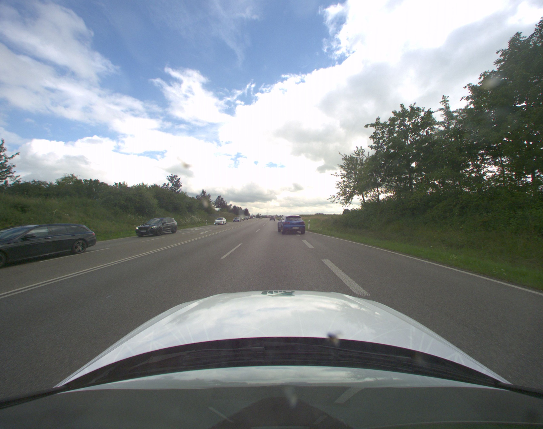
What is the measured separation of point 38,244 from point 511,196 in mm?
21007

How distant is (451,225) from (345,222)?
9.37 meters

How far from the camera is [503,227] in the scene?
8.64 m

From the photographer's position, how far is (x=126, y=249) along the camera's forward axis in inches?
422

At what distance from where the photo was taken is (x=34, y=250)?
7879mm

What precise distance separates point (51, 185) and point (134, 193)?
7.83m

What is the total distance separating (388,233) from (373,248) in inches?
247

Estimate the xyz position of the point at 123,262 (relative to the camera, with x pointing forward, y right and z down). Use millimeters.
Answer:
(7248, -5402, 1751)

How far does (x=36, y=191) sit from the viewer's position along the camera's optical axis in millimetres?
21213

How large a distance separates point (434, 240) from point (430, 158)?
22.4ft

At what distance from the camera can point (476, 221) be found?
9.68 metres

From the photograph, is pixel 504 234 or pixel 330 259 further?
pixel 504 234

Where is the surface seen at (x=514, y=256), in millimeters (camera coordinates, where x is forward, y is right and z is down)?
(7228, 8519, 1503)

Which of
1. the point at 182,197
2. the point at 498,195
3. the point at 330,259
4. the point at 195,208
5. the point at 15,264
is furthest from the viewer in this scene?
the point at 195,208

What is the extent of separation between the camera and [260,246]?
10.2 meters

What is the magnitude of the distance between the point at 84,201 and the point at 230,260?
1029 inches

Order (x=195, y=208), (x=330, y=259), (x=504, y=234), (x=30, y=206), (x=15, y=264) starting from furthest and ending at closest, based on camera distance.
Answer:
(x=195, y=208)
(x=30, y=206)
(x=504, y=234)
(x=15, y=264)
(x=330, y=259)

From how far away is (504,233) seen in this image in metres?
8.49

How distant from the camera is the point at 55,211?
1805cm

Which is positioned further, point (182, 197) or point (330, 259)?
point (182, 197)

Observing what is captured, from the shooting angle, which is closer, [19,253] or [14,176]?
[19,253]

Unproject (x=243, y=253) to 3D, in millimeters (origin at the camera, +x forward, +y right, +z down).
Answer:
(8234, -1293, 1596)

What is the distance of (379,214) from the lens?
15.1 metres
